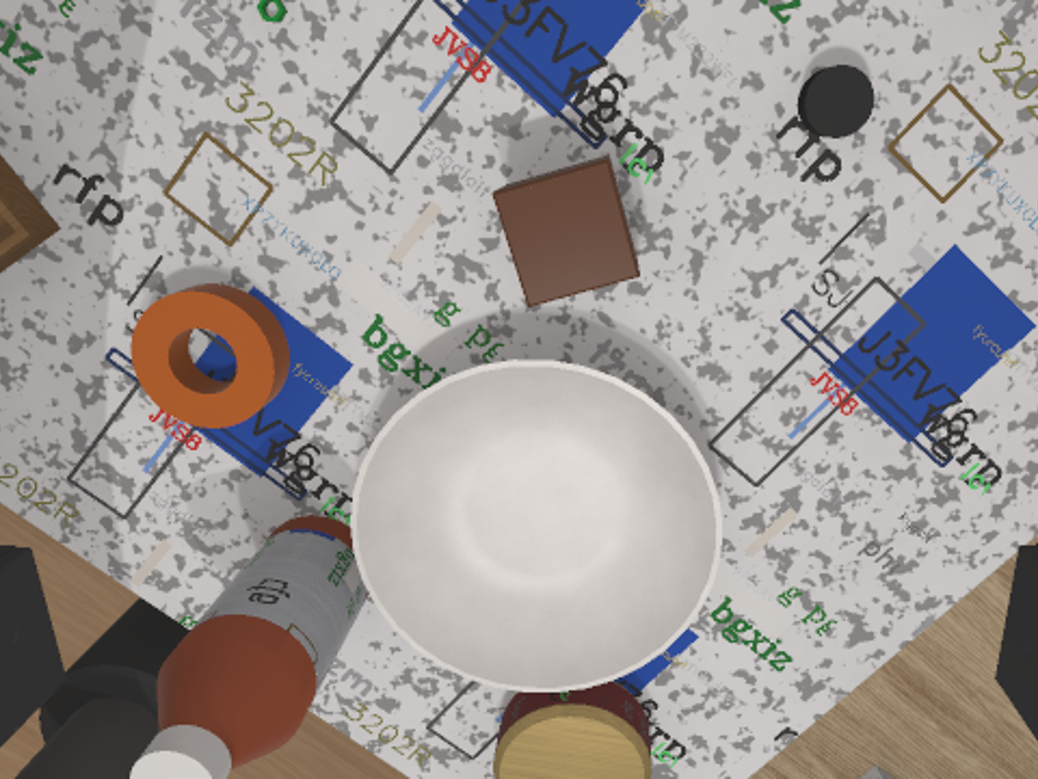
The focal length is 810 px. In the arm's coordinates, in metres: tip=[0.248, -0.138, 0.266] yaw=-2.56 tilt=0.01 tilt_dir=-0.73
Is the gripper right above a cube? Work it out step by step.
Cube: pixel (567, 230)
Spot straight below the gripper: (590, 260)
Offset right in the picture ≈ -0.009 m
Offset up in the picture ≈ 0.012 m
Picture right, in the arm's axes = (cos(yaw), sin(yaw)) = (cos(-2.56), sin(-2.56)) = (-0.836, -0.549)
Picture up, in the arm's axes = (-sin(yaw), cos(yaw)) = (0.549, -0.836)
Move = offset right × picture right + offset up × picture up = -0.009 × (-0.836, -0.549) + 0.012 × (0.549, -0.836) = (0.014, -0.005) m
Goal = tip + move = (0.248, -0.138) + (0.014, -0.005) = (0.262, -0.143) m
Length of the move = √(0.014² + (-0.005)²) = 0.015 m
Lined up (within 0.02 m)? 0.015 < 0.02, so yes
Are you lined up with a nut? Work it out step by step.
Nut: pixel (264, 14)
Spot straight below the gripper: (590, 260)
Offset right in the picture ≈ -0.138 m
Offset up in the picture ≈ 0.098 m
Picture right, in the arm's axes = (cos(yaw), sin(yaw)) = (cos(-2.56), sin(-2.56)) = (-0.836, -0.549)
Picture up, in the arm's axes = (-sin(yaw), cos(yaw)) = (0.549, -0.836)
Move = offset right × picture right + offset up × picture up = -0.138 × (-0.836, -0.549) + 0.098 × (0.549, -0.836) = (0.169, -0.006) m
Goal = tip + move = (0.248, -0.138) + (0.169, -0.006) = (0.417, -0.144) m
Length of the move = √(0.169² + (-0.006)²) = 0.169 m
Lined up (within 0.02 m)? 0.169 ≥ 0.02, so no
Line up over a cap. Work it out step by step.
Cap: pixel (835, 102)
Spot straight below the gripper: (590, 260)
Offset right in the picture ≈ 0.104 m
Offset up in the picture ≈ 0.061 m
Picture right, in the arm's axes = (cos(yaw), sin(yaw)) = (cos(-2.56), sin(-2.56)) = (-0.836, -0.549)
Picture up, in the arm's axes = (-sin(yaw), cos(yaw)) = (0.549, -0.836)
Move = offset right × picture right + offset up × picture up = 0.104 × (-0.836, -0.549) + 0.061 × (0.549, -0.836) = (-0.053, -0.108) m
Goal = tip + move = (0.248, -0.138) + (-0.053, -0.108) = (0.195, -0.246) m
Length of the move = √((-0.053)² + (-0.108)²) = 0.120 m
Lined up to begin with (within 0.02 m)? 0.120 ≥ 0.02, so no
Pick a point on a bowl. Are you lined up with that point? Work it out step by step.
Bowl: pixel (537, 526)
Spot straight below the gripper: (590, 260)
Offset right in the picture ≈ -0.029 m
Offset up in the picture ≈ -0.145 m
Picture right, in the arm's axes = (cos(yaw), sin(yaw)) = (cos(-2.56), sin(-2.56)) = (-0.836, -0.549)
Picture up, in the arm's axes = (-sin(yaw), cos(yaw)) = (0.549, -0.836)
Move = offset right × picture right + offset up × picture up = -0.029 × (-0.836, -0.549) + (-0.145) × (0.549, -0.836) = (-0.055, 0.137) m
Goal = tip + move = (0.248, -0.138) + (-0.055, 0.137) = (0.193, -0.001) m
Length of the move = √((-0.055)² + 0.137²) = 0.148 m
Lined up (within 0.02 m)? 0.148 ≥ 0.02, so no
